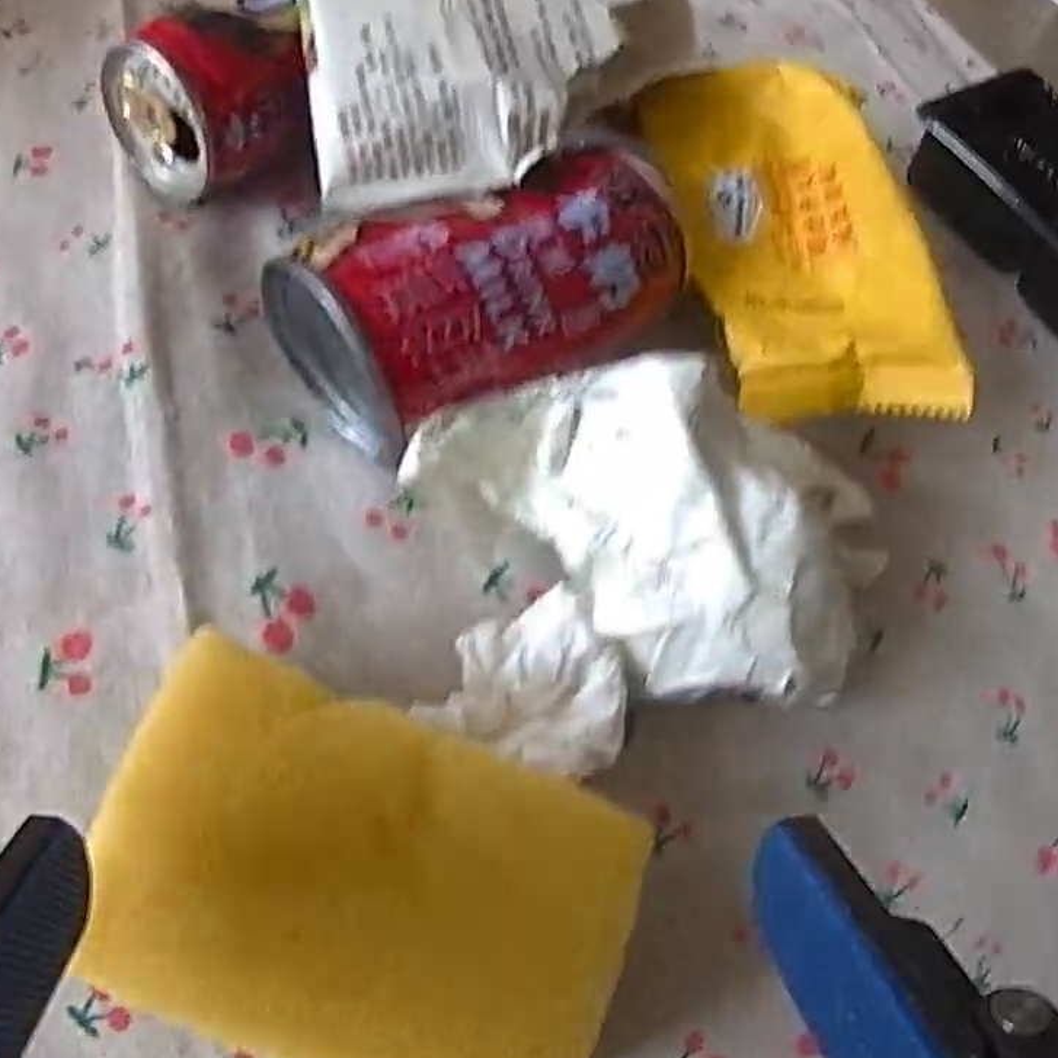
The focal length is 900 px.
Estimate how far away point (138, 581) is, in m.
0.178
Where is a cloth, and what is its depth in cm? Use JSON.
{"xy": [297, 852], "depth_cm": 13.0}
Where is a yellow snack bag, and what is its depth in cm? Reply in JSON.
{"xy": [806, 246], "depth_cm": 19.5}
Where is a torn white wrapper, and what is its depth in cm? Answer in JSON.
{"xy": [693, 530], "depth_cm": 14.7}
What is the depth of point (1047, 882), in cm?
17.0
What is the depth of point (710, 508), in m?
0.145
